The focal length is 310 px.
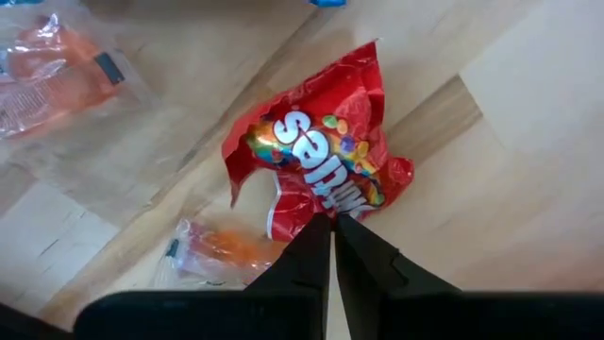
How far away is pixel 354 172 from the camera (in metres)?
0.089

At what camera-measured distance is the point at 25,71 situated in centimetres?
8.9

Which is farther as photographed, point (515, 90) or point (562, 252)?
point (562, 252)

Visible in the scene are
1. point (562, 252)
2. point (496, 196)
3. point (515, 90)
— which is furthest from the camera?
point (562, 252)

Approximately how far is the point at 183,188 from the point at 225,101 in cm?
3.8

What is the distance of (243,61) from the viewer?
9.9cm

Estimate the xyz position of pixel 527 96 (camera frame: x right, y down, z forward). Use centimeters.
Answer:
(8.5, -2.9, 11.6)

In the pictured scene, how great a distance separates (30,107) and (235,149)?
6.8cm

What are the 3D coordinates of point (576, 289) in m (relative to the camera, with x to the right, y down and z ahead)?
(0.156, 0.067, 0.174)

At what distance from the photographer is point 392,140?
11.8 cm

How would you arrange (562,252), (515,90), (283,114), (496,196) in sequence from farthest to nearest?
(562,252), (496,196), (515,90), (283,114)

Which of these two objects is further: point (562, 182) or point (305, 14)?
point (562, 182)

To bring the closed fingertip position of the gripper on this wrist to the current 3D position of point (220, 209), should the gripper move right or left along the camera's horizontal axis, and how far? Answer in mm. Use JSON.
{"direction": "left", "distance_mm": 44}

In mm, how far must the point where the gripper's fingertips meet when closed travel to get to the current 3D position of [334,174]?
28

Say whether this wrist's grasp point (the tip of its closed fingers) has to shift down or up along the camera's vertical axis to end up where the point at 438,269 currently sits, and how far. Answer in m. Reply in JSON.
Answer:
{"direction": "down", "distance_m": 0.030}

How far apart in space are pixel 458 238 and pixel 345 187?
85 mm

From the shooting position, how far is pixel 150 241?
126 mm

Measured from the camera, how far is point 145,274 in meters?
0.134

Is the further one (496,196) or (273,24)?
(496,196)

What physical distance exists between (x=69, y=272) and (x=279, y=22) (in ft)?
0.437

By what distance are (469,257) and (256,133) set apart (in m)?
0.128

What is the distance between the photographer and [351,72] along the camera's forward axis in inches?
3.31

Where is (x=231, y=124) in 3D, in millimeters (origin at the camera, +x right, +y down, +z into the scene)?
(-26, -17, 108)

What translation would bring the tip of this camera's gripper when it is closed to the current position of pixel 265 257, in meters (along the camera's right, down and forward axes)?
(-0.027, 0.017, 0.022)

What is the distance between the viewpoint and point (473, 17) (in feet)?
0.331

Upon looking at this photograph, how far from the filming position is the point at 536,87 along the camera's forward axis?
11.5 centimetres
